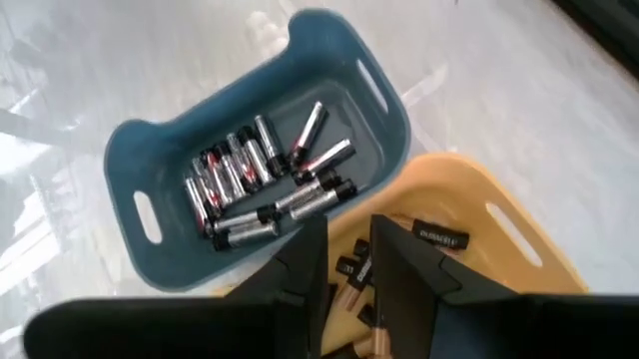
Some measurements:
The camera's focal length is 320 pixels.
Is the batteries at (x=262, y=179) positioned less than 3.3 in from the arm's fingertips?
Answer:
no
